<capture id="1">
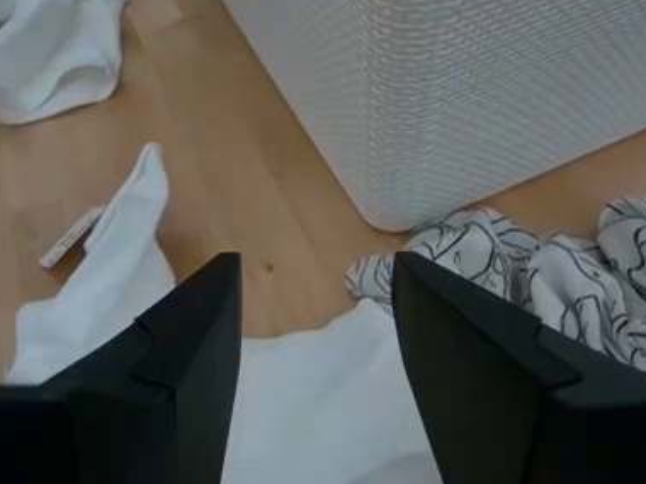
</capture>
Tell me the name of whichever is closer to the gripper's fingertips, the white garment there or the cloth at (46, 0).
The white garment there.

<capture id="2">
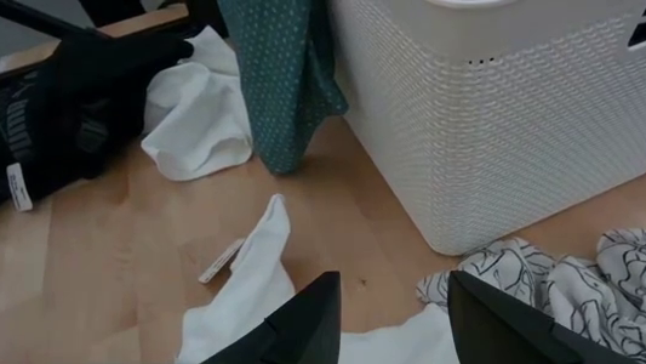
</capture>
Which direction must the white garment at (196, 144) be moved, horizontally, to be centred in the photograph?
Right.

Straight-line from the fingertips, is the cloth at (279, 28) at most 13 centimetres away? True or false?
False.

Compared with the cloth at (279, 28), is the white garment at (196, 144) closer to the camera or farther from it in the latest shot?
Farther.

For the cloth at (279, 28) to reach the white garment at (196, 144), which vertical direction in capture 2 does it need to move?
Down.

